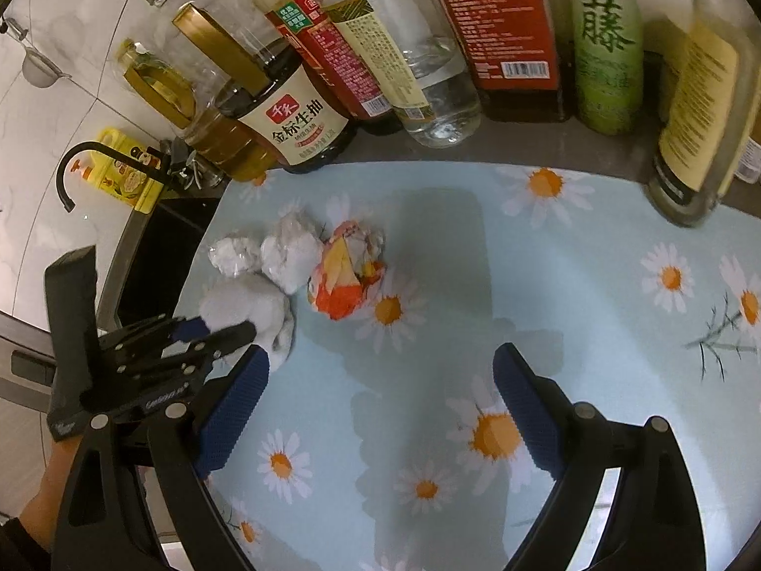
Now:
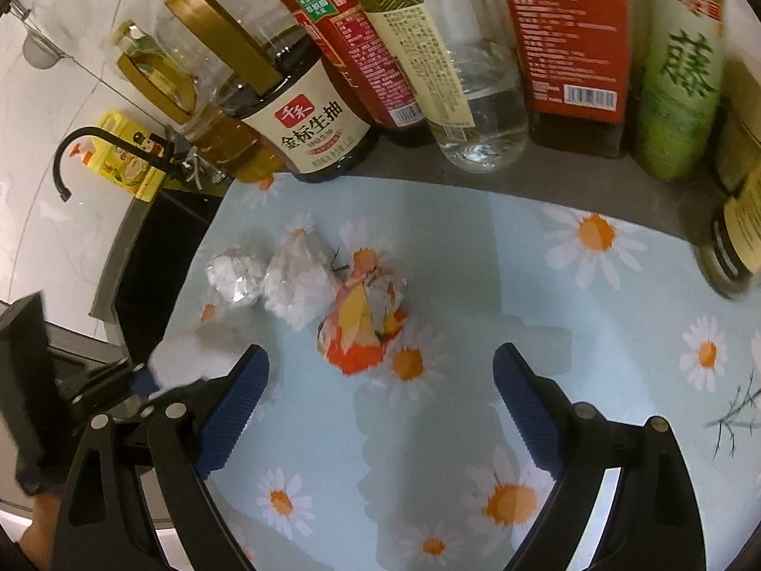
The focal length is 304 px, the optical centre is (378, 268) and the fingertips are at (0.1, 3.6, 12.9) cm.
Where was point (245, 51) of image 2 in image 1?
[239, 60]
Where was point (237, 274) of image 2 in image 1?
[237, 252]
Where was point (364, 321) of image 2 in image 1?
[345, 264]
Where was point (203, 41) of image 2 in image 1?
[204, 52]
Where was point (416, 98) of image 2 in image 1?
[381, 90]
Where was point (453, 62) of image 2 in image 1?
[404, 54]
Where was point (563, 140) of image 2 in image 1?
[513, 112]
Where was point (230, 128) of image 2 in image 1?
[226, 131]
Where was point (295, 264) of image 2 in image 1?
[287, 232]
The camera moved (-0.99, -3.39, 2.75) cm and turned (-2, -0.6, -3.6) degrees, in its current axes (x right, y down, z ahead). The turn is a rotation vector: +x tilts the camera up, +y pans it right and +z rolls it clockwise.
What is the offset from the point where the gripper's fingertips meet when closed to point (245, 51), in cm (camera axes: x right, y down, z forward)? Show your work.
Match in image 1: (239, 60)
Lens distortion: too large to triangulate
Estimated depth ≈ 13.6 cm
Right of the camera ≈ -8.0 cm
Down from the camera ≈ -13.1 cm
Offset = (right, down, depth) - fingertips = (-8.0, -13.1, 13.6) - (0.1, 3.6, 12.9) = (-8.1, -16.7, 0.7) cm
Would the fingertips close on that exact spot? no
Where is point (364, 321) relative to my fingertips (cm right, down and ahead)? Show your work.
Match in image 1: (345, 264)
Lens distortion: small
Corrected for the turn = (345, 264) rotated by (2, 0.6, 3.6) degrees = (349, 251)
Disparity in y = 251 - 321 = -70 px
Pixels from centre = 251 - 268 = -17 px
Depth = (focal length · move down - pixels from centre · move ahead) / disparity = (304 · (-3.39) - (-17) · 2.75) / (-70) = (-1030.56 - (-46.75)) / (-70) = -983.81 / (-70) = 14.1 cm
Right of the camera = (x - centre x) · depth / focal length = (364 - 378) · 14.1 / 304 = -0.6 cm
Down from the camera = (y - centre y) · depth / focal length = (321 - 268) · 14.1 / 304 = 2.5 cm
Offset = (right, down, depth) - fingertips = (-0.6, 2.5, 14.1) - (0.1, 3.6, 12.9) = (-0.7, -1.1, 1.2) cm
Would the fingertips close on that exact spot? maybe
